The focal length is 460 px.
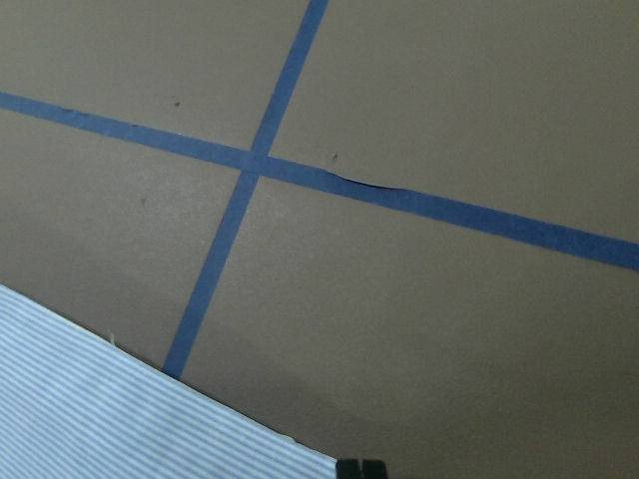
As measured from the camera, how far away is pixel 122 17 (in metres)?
0.275

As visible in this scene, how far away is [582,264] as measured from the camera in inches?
6.60

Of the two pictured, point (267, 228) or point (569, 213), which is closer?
point (569, 213)

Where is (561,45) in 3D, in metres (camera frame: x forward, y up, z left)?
(0.192, 0.081, -0.101)

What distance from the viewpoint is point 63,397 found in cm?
21.2

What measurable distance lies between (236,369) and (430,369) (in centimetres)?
8.0

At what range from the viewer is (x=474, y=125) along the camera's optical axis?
194 millimetres

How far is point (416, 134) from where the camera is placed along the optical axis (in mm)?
200

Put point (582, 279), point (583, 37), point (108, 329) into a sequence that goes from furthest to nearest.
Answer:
1. point (108, 329)
2. point (583, 37)
3. point (582, 279)

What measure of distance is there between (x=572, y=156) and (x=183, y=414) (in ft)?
0.620

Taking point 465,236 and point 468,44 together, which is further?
point 468,44

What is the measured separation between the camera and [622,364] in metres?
0.156

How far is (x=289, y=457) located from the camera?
176mm

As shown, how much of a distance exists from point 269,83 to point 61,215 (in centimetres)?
13.1

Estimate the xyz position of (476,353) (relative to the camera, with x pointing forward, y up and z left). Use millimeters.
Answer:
(170, -43, -57)

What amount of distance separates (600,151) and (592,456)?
0.360ft

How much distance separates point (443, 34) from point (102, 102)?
0.187 metres

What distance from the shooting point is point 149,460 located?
0.626 feet

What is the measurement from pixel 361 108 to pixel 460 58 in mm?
48

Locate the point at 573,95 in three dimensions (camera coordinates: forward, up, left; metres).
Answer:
(0.185, 0.057, -0.102)

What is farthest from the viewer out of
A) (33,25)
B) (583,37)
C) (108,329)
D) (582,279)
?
(33,25)

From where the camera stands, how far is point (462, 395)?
0.549 feet

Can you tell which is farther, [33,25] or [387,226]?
[33,25]
